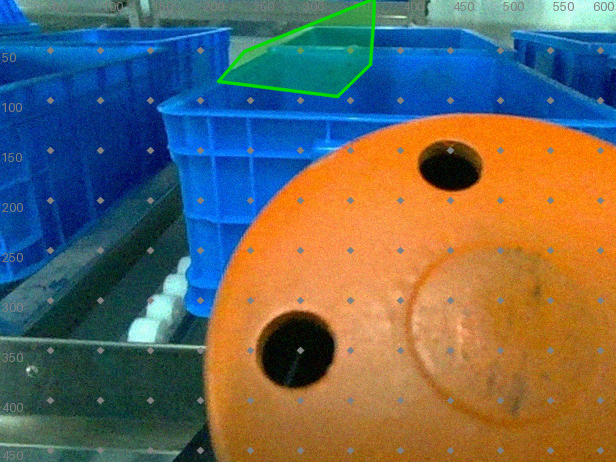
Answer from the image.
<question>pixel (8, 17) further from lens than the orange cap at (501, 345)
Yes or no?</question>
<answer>Yes.</answer>
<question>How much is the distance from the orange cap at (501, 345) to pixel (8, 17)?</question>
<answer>Approx. 1378 mm.</answer>
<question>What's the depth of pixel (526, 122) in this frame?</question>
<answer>Approx. 84 mm.</answer>
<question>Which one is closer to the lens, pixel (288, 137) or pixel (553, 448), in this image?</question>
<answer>Pixel (553, 448).</answer>
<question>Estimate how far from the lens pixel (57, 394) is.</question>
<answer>Approx. 408 mm.</answer>
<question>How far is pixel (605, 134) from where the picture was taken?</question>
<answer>Approx. 357 mm.</answer>
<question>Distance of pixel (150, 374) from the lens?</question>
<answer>Approx. 390 mm.</answer>
